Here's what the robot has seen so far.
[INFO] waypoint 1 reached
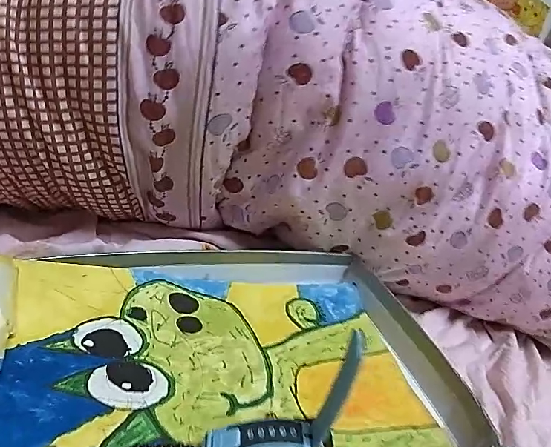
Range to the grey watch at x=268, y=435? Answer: approximately 22.0 centimetres
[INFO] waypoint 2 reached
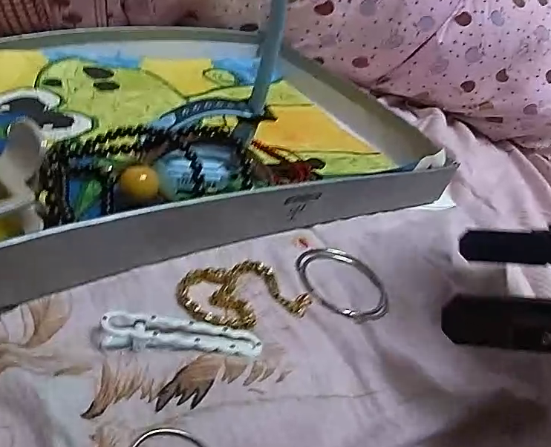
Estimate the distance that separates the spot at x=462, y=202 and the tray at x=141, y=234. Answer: approximately 27.8 centimetres
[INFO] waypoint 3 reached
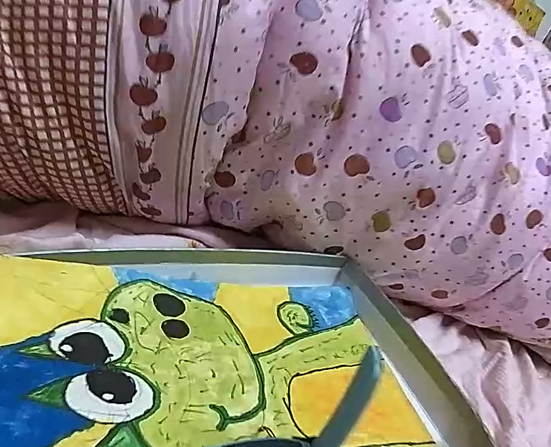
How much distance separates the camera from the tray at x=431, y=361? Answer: approximately 34.2 centimetres
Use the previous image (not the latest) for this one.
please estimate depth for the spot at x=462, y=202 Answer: approximately 35.6 centimetres
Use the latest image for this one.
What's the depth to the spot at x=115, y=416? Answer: approximately 23.2 centimetres
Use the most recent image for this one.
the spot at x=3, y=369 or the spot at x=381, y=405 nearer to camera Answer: the spot at x=3, y=369
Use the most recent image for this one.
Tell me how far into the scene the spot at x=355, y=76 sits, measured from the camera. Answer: approximately 33.2 centimetres
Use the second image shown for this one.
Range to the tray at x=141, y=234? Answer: approximately 16.9 centimetres
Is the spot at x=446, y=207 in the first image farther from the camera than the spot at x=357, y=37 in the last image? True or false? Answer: true
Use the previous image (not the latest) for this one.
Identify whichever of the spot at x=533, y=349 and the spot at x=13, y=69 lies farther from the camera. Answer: the spot at x=13, y=69
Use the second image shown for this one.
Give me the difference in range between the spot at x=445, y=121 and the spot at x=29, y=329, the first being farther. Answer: approximately 35.3 centimetres
